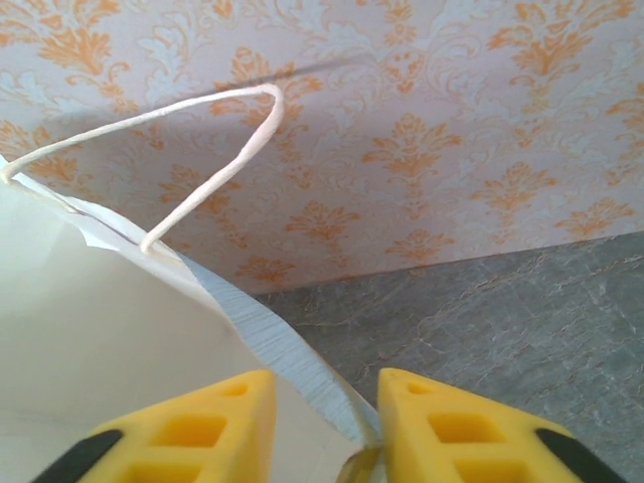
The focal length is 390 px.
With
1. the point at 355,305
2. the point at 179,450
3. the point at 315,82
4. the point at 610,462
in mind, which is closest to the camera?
the point at 179,450

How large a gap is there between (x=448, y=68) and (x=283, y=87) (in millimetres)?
83

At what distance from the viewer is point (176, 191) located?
0.27 meters

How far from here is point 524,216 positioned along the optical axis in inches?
12.32

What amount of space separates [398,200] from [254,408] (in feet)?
0.77

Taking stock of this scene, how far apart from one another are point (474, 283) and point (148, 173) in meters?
0.28

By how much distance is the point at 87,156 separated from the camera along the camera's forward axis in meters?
0.23

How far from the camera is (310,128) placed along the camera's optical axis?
223 millimetres

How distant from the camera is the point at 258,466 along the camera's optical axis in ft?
0.23

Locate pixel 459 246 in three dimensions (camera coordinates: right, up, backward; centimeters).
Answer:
(11.8, -0.7, -34.8)

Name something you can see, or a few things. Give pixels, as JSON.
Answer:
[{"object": "paper bag", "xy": [91, 332]}]

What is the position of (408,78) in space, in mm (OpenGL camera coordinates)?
(41, 80, -198)

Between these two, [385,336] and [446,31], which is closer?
[446,31]

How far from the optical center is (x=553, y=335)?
318 millimetres

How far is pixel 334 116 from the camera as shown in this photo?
0.712 ft

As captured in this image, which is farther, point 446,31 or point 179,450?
point 446,31

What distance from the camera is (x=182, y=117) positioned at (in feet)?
0.69

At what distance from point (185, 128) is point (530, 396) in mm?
311
